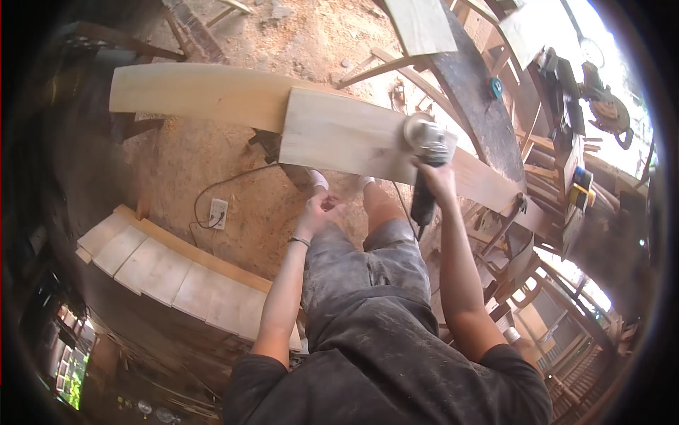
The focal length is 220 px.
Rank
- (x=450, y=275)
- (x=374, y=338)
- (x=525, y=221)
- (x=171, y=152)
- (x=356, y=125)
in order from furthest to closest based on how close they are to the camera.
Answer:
1. (x=171, y=152)
2. (x=525, y=221)
3. (x=356, y=125)
4. (x=450, y=275)
5. (x=374, y=338)

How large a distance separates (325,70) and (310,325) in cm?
113.1

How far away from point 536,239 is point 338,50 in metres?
2.600

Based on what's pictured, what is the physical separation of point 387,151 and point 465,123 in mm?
339

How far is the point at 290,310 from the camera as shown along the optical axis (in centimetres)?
43.0

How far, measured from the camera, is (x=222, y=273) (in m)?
1.202

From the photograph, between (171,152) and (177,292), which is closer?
(177,292)

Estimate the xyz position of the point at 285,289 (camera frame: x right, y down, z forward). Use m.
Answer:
(-0.098, 0.150, 0.441)

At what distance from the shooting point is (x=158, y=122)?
83.6cm

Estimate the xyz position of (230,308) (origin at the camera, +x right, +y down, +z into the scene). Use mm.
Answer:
(-528, 468, 975)

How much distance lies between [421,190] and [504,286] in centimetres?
175.0

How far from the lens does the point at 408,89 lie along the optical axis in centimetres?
104.1

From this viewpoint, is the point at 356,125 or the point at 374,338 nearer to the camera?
the point at 374,338

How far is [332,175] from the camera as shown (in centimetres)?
124.2

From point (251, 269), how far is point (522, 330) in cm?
463.3

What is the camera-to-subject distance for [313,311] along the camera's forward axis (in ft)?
1.552

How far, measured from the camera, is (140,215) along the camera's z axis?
0.964 meters

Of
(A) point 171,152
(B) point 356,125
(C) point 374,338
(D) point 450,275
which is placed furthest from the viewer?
(A) point 171,152

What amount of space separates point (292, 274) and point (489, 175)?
731 mm

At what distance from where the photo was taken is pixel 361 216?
55.89 inches

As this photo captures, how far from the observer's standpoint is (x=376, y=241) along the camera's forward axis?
641 mm

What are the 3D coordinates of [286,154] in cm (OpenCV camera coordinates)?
(-10.2, -14.4, 46.7)

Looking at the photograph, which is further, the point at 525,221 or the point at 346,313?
the point at 525,221
